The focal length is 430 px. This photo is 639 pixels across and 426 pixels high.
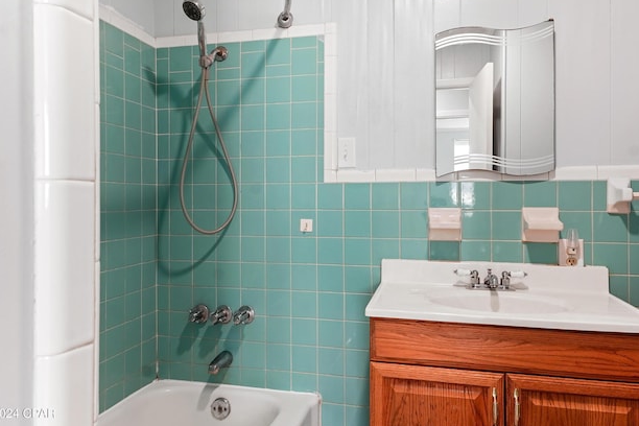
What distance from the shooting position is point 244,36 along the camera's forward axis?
1.85 m

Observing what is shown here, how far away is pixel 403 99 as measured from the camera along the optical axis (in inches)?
67.6

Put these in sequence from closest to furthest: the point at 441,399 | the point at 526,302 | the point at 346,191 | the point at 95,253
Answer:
1. the point at 95,253
2. the point at 441,399
3. the point at 526,302
4. the point at 346,191

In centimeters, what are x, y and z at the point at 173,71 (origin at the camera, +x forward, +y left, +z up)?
(192, 66, 64)

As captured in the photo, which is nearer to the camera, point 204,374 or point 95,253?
point 95,253

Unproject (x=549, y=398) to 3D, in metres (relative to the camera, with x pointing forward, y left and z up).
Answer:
(1.20, -0.64, -0.51)

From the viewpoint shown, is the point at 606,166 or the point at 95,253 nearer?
the point at 95,253

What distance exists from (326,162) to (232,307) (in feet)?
2.48

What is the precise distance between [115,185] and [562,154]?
1.71 meters

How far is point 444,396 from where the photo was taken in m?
1.25

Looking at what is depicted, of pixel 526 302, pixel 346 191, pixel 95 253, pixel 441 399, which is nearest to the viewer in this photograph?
pixel 95 253

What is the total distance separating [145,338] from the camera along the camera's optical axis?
1.88 meters

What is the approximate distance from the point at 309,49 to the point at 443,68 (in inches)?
21.6

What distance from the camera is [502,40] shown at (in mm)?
1639

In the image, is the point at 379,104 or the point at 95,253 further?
the point at 379,104

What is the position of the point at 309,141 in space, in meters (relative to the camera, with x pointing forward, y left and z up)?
(1.79, 0.04, 0.30)

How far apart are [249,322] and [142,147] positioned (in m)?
0.88

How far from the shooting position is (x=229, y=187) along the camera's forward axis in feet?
6.14

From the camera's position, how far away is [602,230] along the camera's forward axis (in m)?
1.58

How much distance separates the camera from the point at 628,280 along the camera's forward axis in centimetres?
156

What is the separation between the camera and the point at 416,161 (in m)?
1.72

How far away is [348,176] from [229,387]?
1.05 meters

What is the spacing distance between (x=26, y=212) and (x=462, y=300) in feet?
4.70
